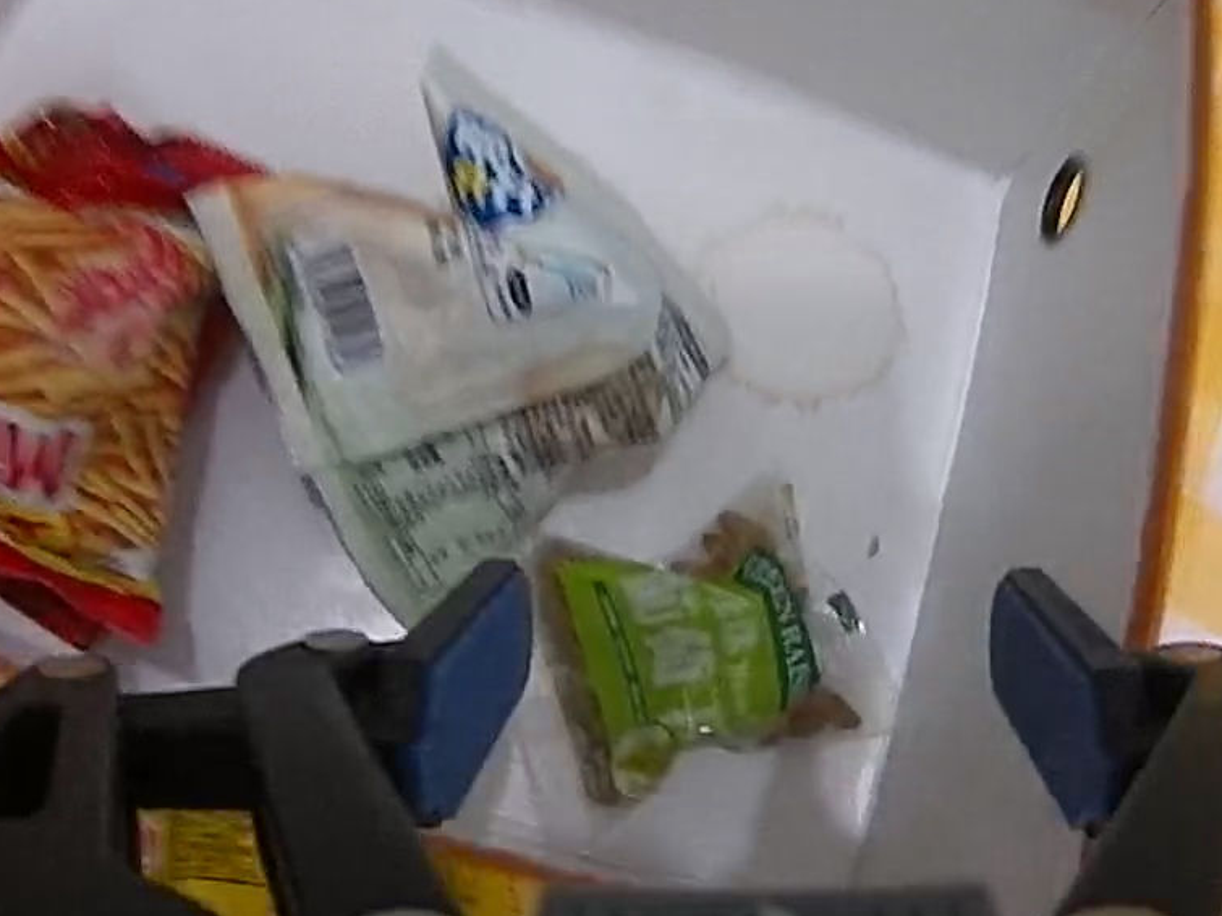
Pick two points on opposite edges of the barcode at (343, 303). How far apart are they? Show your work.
Real span ≈ 2.3 cm
Edge pixels: (325, 250), (363, 361)
Span in the image = √((363 - 325)² + (361 - 250)²) = 117 px
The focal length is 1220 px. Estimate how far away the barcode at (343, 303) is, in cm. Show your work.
Distance = focal length × real span / span in the image = 1220 × 2.3 / 117 = 24.0 cm
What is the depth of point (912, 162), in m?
0.334
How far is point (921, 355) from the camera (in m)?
0.314
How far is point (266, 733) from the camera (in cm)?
7.8
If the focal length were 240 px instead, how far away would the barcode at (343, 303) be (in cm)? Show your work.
Distance = focal length × real span / span in the image = 240 × 2.3 / 117 = 4.7 cm
